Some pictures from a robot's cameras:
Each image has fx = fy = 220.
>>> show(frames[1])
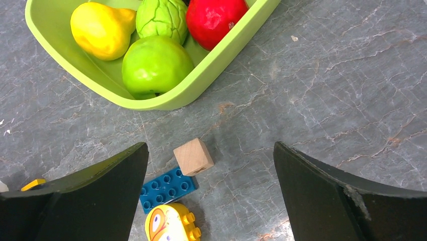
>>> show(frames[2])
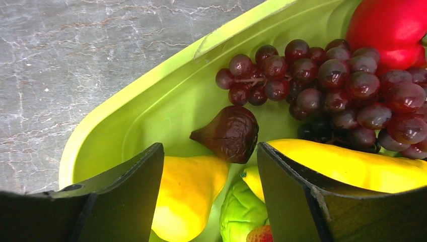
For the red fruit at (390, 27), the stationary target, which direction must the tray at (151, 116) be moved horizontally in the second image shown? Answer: Right.
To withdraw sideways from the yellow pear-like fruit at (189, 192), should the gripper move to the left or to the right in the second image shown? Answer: Right.
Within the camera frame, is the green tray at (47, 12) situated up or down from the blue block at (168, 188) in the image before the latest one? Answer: Up.
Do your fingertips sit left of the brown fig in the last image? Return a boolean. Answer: True
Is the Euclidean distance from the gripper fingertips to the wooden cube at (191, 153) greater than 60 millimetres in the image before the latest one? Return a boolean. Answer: True
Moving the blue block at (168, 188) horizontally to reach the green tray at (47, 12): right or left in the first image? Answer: Left.
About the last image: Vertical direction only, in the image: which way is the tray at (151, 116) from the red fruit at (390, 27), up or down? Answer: Down.
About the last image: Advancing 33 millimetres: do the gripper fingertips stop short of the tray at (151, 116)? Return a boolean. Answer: True
